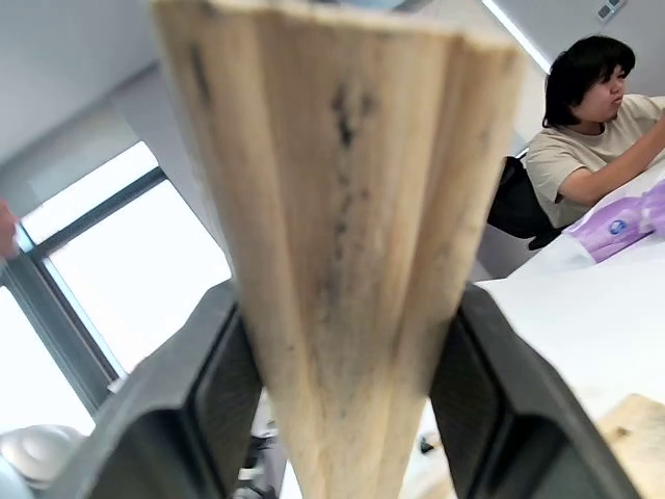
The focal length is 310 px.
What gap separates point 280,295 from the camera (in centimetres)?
6.1

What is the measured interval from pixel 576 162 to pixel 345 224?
1.288 meters

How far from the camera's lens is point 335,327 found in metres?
0.064

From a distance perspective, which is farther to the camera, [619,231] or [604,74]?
[604,74]

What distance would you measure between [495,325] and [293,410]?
0.051 m

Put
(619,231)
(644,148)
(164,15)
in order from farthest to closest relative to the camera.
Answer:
(644,148) > (619,231) > (164,15)

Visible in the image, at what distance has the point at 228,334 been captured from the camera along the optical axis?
6.1 centimetres

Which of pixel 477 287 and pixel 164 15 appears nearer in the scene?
pixel 164 15

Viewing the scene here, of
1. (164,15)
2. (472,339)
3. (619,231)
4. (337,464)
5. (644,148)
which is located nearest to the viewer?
(164,15)

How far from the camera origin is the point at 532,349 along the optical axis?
0.192 ft

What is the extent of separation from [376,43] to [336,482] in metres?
0.112

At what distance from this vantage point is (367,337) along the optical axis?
66 millimetres

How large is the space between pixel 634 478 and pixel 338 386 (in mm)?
268

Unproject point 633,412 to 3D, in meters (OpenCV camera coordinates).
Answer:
(0.242, 0.120, 0.253)

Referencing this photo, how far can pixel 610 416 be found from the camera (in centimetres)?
26.4

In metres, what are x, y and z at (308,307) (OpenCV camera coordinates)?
(-0.006, 0.008, 0.062)

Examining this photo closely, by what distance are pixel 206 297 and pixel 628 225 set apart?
730 mm

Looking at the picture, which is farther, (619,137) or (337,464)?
(619,137)

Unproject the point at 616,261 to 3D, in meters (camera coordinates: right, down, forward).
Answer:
(0.486, -0.006, 0.546)

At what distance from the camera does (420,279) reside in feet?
0.201

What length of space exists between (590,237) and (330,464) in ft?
2.252

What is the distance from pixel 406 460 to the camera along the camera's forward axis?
0.097 metres

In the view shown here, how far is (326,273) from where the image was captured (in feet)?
0.192
